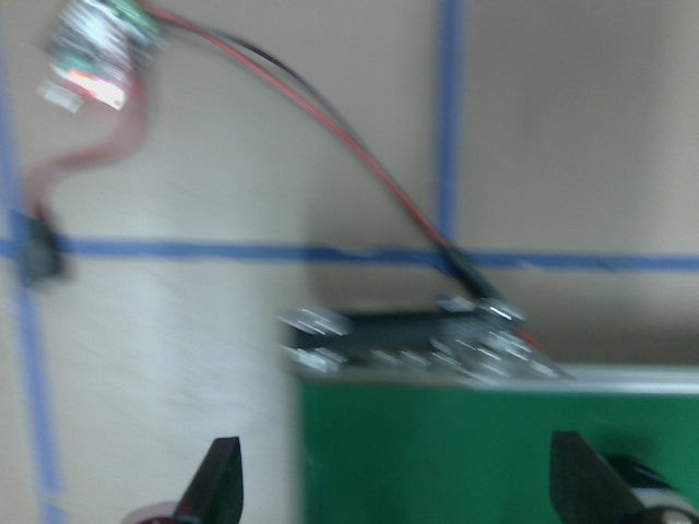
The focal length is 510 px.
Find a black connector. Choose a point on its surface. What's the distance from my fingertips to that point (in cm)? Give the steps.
Where the fingertips would meet: pixel (391, 445), depth ≈ 16.0 cm
Black connector: pixel (39, 250), depth ≈ 27.3 cm
Forward = object depth - fingertip depth = 27.3 - 16.0 = 11.3 cm
Right of the fingertips ≈ -18.1 cm
Down from the fingertips ≈ -6.5 cm
Straight-line distance = √(forward² + right² + down²) = √(11.3² + (-18.1)² + (-6.5)²) = 22.3 cm
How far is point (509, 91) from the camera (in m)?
0.281
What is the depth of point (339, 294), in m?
0.297
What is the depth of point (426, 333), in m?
0.243
